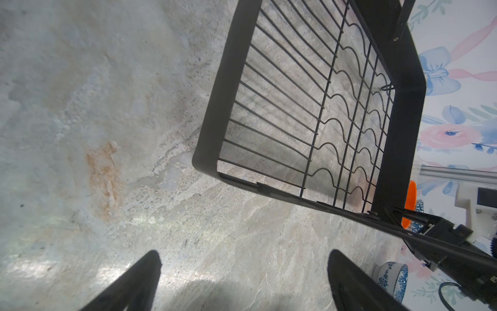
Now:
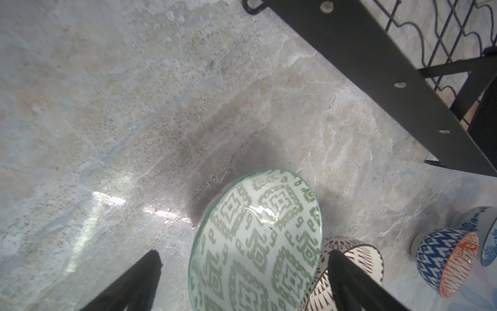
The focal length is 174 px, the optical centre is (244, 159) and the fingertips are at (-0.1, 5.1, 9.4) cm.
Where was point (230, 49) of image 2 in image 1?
[202, 225]
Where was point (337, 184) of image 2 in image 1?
[289, 287]
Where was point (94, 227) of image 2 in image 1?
out of view
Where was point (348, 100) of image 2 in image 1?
[293, 223]
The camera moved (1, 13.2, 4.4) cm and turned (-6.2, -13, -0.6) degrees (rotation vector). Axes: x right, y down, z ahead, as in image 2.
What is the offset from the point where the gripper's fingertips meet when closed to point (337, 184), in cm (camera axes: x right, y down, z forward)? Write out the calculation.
Match in image 1: (289, 287)
Lens distortion: small, but non-square pixels can throw off triangulation
Depth by eye ≈ 22.9 cm
Right of the camera ≈ 12.3 cm
Down from the camera ≈ 3.0 cm
From the fingertips = (right, down, depth) - fingertips = (12.3, 3.0, 22.9) - (-0.1, 5.1, 9.4) = (12.4, -2.1, 13.5) cm
Between the fingers? no
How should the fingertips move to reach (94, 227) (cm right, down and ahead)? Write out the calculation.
Match in image 1: out of view, so can't triangulate
Depth by eye ≈ 13.7 cm
Right of the camera ≈ -11.9 cm
Down from the camera ≈ 5.0 cm
From the fingertips = (right, down, depth) - fingertips = (-11.9, 5.0, 13.7) - (-0.1, 5.1, 9.4) = (-11.8, -0.1, 4.3) cm
Between the fingers? no
